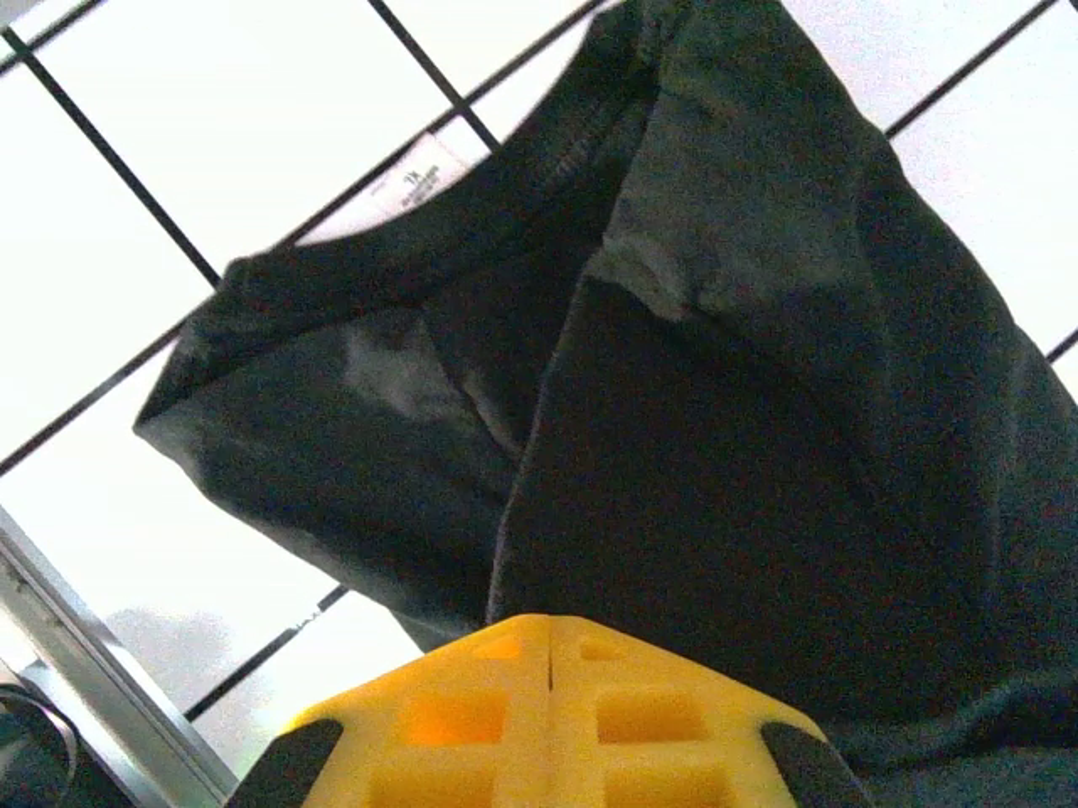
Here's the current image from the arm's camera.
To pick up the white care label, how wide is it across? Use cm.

1.6

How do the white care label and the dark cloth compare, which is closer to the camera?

dark cloth

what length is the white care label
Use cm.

3.0

